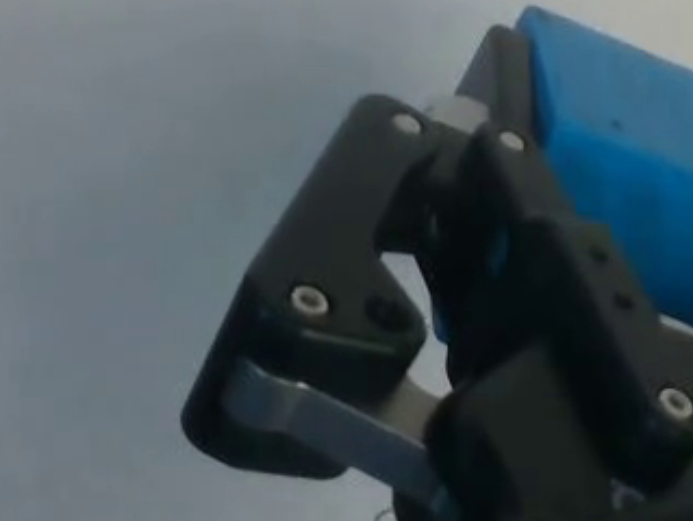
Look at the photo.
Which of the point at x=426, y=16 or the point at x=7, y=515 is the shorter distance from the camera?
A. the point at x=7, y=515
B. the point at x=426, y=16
B. the point at x=426, y=16
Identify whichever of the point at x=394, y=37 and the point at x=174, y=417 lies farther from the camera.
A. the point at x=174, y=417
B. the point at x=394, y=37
A. the point at x=174, y=417
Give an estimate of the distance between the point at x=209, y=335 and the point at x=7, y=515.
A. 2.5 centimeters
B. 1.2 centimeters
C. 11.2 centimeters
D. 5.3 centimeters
C. 11.2 centimeters
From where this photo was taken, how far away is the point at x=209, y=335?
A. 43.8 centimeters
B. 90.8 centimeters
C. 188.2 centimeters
A. 43.8 centimeters
